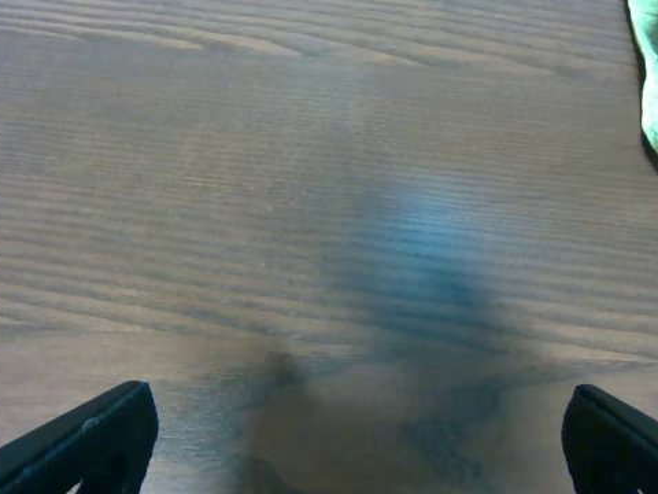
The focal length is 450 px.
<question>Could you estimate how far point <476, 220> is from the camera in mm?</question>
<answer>about 217 millimetres</answer>
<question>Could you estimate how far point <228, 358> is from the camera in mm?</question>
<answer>about 185 millimetres</answer>
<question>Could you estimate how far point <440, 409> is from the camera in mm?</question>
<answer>about 174 millimetres</answer>
